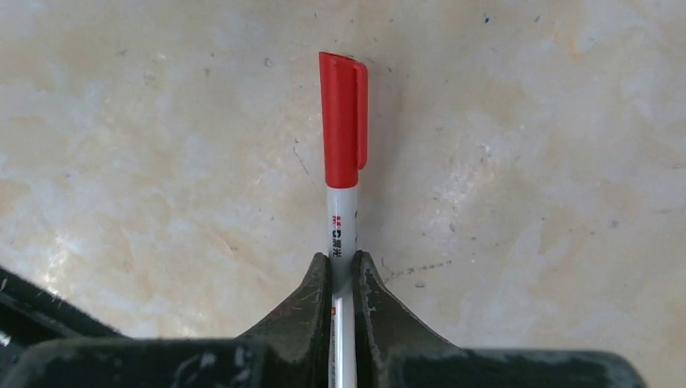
does the marker @ (343, 164) exceed 6cm in distance from the camera
Format: JSON
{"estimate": true}
which one closer to camera, point (494, 292) or point (545, 32)? Format: JSON
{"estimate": "point (545, 32)"}
What depth does the camera see point (494, 290) at in cm? Format: JSON
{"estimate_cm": 16}
How far off is point (462, 137) from whoever took this picture in cm? Format: JSON
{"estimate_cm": 15}
At what distance from the camera does point (122, 267) appear in cm? Format: JSON
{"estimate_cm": 17}
Can you tell how far point (447, 218) is from the camera in cm? Format: JSON
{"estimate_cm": 15}
